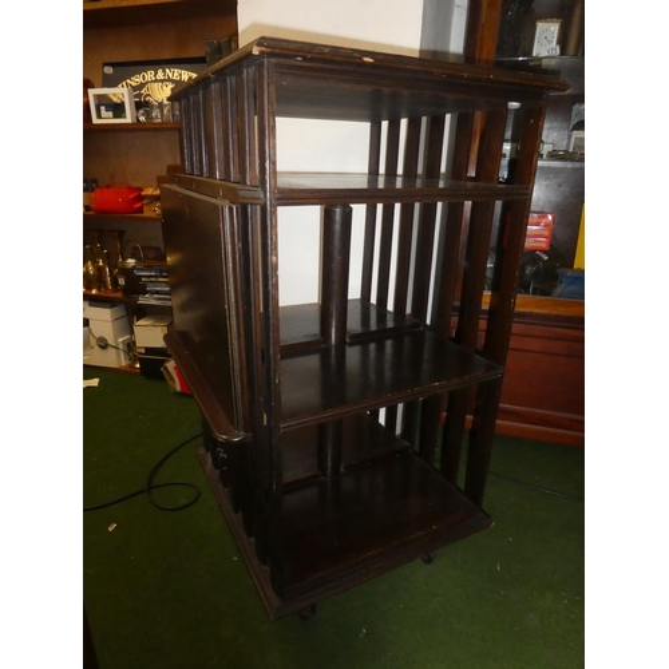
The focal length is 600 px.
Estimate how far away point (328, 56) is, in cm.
103.1
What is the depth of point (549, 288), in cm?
178.9
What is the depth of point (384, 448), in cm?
162.0
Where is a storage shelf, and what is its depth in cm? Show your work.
Location: (351, 351)
Edges: (327, 596), (359, 50)
Span in the image = √((359 - 327)² + (596 - 50)²) = 547 px
True span ≈ 123.1 cm
Distance = focal length × true span / span in the image = 600 × 123.1 / 547 = 135.0 cm
